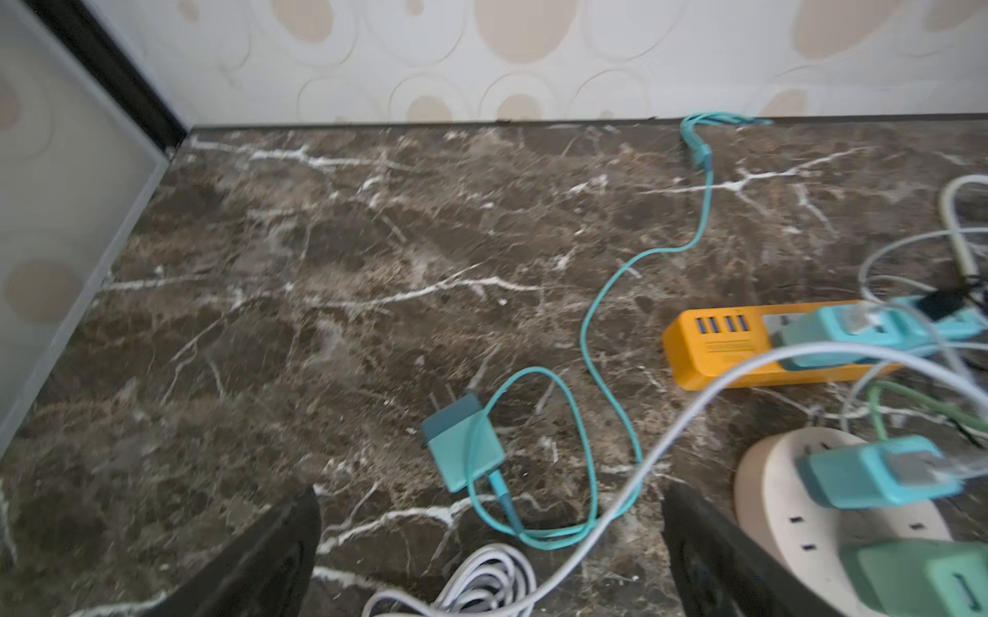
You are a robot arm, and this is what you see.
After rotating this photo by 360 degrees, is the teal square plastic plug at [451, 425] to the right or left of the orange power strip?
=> left
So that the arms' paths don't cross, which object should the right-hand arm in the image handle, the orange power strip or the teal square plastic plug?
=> the orange power strip
